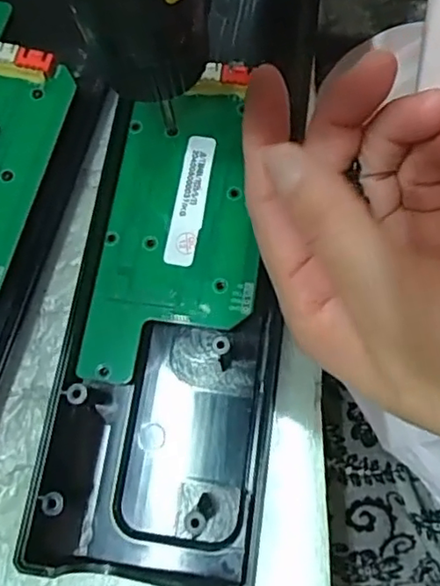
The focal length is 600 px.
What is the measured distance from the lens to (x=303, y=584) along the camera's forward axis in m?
0.197

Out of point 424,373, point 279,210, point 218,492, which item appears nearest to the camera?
point 424,373

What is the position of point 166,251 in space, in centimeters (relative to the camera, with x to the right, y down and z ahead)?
(-1.8, -1.5, 20.7)

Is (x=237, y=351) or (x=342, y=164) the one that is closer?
(x=342, y=164)

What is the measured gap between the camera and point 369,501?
1.062 ft

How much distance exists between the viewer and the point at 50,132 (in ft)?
0.700

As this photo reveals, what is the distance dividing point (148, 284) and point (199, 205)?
3.3cm

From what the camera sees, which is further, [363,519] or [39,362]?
[363,519]

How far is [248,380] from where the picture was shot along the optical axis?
0.666 ft

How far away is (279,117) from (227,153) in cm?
4.5

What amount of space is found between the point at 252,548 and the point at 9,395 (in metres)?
0.094

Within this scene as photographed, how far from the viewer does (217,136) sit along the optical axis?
0.216 metres

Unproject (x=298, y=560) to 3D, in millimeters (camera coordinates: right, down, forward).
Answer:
(25, 84, 199)

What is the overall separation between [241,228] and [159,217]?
0.029m

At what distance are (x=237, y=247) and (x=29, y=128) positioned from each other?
3.45 inches

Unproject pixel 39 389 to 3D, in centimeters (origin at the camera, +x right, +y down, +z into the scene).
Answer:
(-6.1, 3.2, 20.9)

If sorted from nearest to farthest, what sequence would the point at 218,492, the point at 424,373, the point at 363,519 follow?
the point at 424,373 < the point at 218,492 < the point at 363,519

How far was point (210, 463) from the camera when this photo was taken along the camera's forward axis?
0.199 metres

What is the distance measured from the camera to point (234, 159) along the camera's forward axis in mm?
214

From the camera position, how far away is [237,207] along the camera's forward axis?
0.687 feet

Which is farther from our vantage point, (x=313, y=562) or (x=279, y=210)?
(x=313, y=562)

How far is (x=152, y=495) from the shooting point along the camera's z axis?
7.89 inches

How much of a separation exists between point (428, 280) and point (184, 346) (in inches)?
3.63
